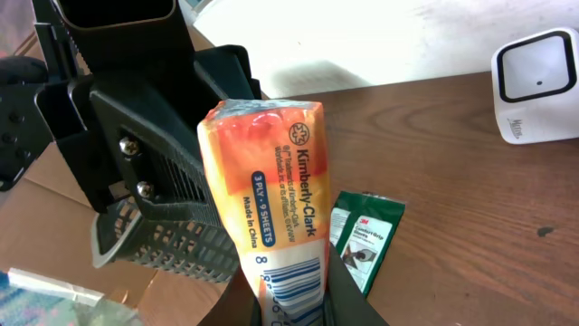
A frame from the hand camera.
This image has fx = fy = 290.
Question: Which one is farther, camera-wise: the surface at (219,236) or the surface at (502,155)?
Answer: surface at (219,236)

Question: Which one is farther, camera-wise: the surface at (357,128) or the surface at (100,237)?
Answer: surface at (357,128)

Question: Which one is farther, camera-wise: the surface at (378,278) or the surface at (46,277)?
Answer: surface at (46,277)

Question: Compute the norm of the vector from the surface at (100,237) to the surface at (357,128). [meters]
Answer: 0.567

